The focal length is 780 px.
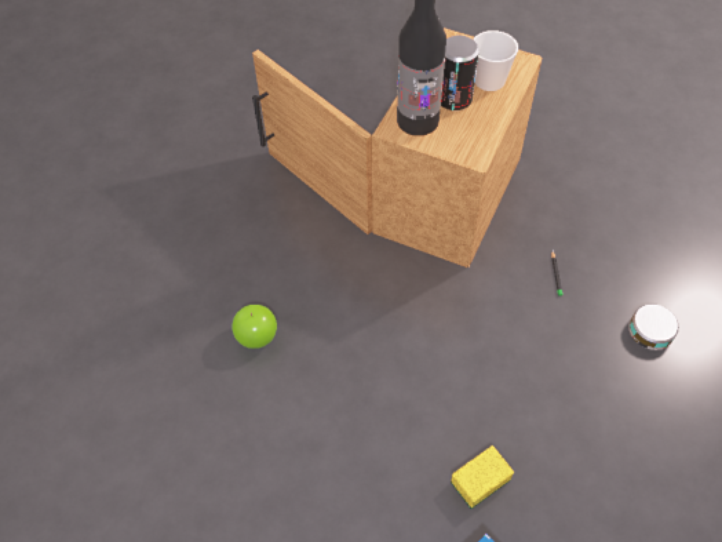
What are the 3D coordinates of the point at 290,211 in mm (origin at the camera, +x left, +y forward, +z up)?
(149, 1652, 125)

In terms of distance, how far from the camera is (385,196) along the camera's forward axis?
150.0 centimetres

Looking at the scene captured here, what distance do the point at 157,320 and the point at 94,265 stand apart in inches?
7.68

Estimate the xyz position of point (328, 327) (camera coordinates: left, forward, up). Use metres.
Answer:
(0.062, 1.493, -0.108)

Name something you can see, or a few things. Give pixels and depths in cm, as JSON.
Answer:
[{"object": "can", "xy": [459, 72], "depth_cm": 133.0}, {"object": "sponge", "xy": [481, 477], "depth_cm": 128.4}, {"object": "cup", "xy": [493, 50], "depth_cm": 143.6}]

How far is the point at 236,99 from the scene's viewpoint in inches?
72.46

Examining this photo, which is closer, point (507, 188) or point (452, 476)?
point (452, 476)

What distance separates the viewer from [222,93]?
185.4 centimetres

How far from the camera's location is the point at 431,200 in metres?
1.447

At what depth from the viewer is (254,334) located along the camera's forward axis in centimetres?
141.6

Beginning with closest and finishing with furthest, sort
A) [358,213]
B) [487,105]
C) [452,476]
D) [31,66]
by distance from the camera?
[452,476]
[487,105]
[358,213]
[31,66]

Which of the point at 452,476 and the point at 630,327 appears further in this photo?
the point at 630,327

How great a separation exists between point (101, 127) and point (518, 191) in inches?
37.47

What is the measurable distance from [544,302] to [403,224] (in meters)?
0.317

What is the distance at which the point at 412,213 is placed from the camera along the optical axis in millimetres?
1503

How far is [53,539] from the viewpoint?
4.207ft

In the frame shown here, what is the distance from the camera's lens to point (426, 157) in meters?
1.361

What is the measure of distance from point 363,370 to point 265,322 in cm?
20.0
